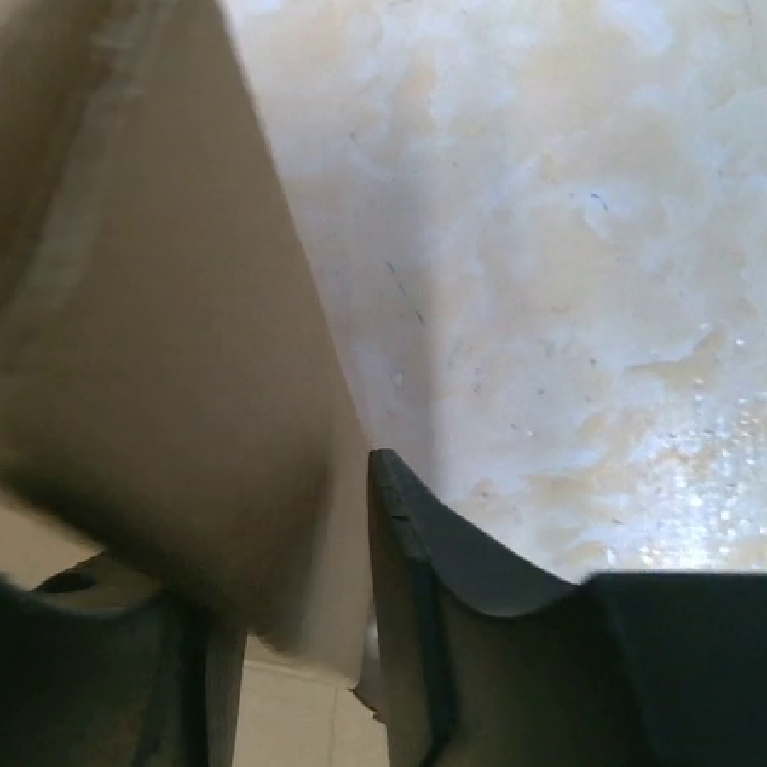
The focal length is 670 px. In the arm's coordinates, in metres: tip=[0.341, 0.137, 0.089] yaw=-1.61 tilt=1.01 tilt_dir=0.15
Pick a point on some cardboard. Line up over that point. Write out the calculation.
Cardboard: at (62, 251)
Where the gripper would land: (308, 474)
Offset right in the image ≈ 0.006 m (measured parallel to the ground, though from here the point appears left of the landing spot)
Offset up in the image ≈ 0.021 m
Image right, in the arm's axes = (cos(yaw), sin(yaw)) = (cos(-1.61), sin(-1.61)) = (-0.039, -0.999)
Image up, in the arm's axes = (-sin(yaw), cos(yaw)) = (0.999, -0.039)
Move = offset right × image right + offset up × image up = 0.006 × (-0.039, -0.999) + 0.021 × (0.999, -0.039) = (0.021, -0.007) m
Goal = tip + move = (0.341, 0.137) + (0.021, -0.007) = (0.362, 0.130) m
Distance to move = √(0.021² + (-0.007)²) = 0.022 m
Lined up to begin with (within 0.02 m)? 0.022 ≥ 0.02, so no
